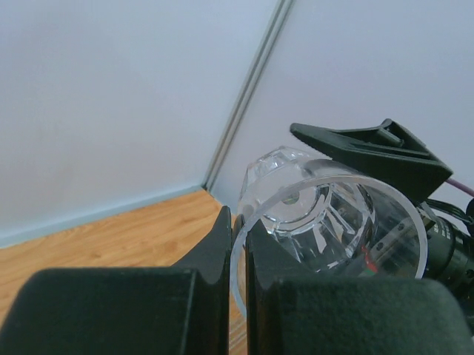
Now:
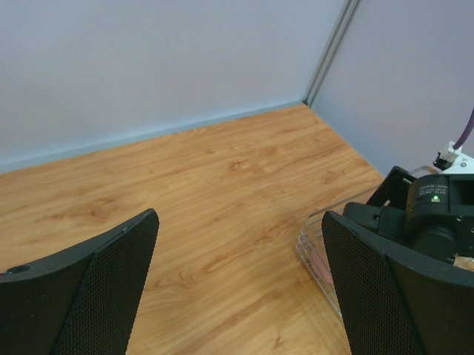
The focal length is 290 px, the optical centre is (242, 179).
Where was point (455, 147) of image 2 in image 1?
moved
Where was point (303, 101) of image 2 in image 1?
[202, 186]
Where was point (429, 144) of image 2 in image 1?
hidden
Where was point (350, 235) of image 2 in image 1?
on the gripper
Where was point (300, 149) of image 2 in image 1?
hidden
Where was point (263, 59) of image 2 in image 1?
[159, 149]
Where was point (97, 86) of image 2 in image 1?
out of view
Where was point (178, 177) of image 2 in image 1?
hidden
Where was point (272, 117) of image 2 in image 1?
[171, 206]
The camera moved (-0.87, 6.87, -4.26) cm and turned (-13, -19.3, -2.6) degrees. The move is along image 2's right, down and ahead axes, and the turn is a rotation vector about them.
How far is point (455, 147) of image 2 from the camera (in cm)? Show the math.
Match in image 1: it moved, so can't triangulate
Estimated depth ≈ 37.1 cm
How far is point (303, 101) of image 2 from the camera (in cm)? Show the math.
Match in image 1: (202, 186)
Lens distortion: small
Without the rotation = (202, 186) rotated by (13, 19.3, 2.6) degrees = (303, 119)
Parallax in y = 119 − 101 = 18 px
Pixels from centre = 119 − 179 = -60 px
Depth = (focal length × move down − pixels from centre × move ahead) ÷ parallax = (290 × 6.87 − (-60) × (-4.26)) ÷ 18 = (1992.3 − 255.6) ÷ 18 = 1736.7 ÷ 18 = 96.5 cm
